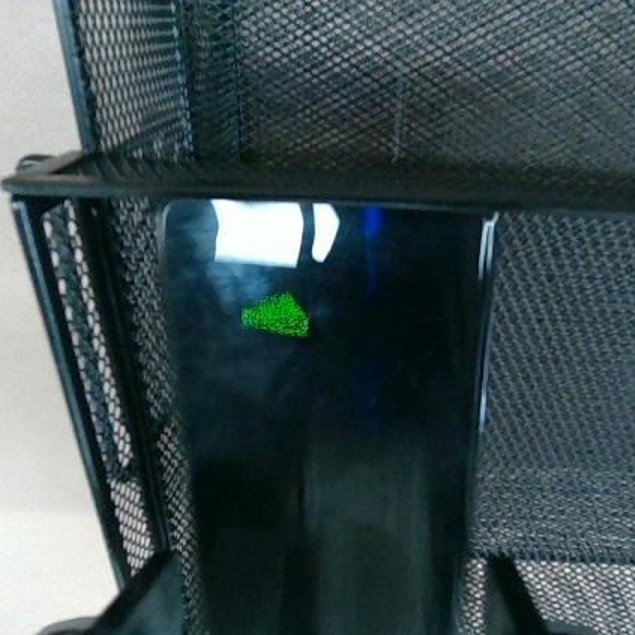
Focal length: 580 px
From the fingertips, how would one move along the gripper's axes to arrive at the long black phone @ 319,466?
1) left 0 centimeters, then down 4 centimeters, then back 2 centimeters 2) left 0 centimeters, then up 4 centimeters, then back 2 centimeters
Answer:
2
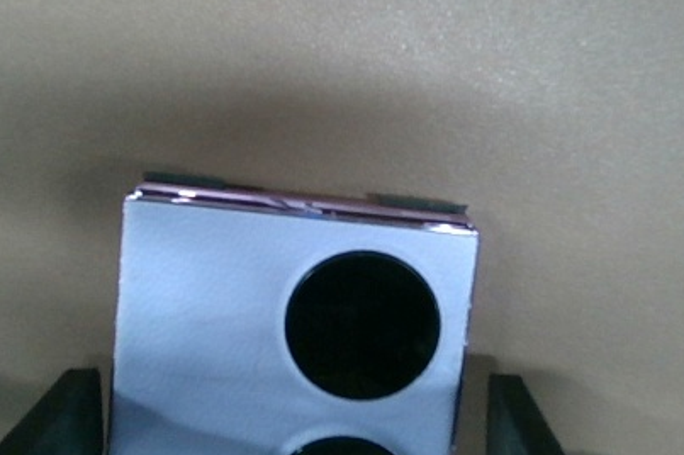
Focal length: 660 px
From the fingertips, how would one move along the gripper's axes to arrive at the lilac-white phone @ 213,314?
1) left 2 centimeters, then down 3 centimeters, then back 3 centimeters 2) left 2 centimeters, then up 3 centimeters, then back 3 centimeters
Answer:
2
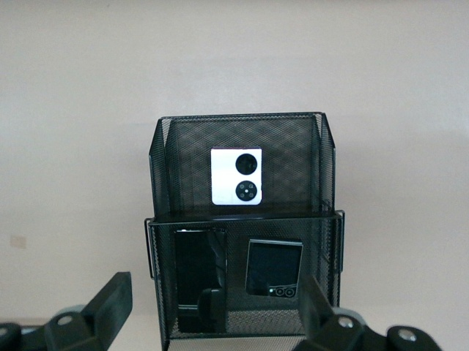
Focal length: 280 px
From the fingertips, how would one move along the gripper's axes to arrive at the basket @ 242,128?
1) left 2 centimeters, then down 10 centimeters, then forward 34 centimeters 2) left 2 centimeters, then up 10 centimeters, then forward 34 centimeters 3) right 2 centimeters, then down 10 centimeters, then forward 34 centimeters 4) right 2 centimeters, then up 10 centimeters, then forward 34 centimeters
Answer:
4
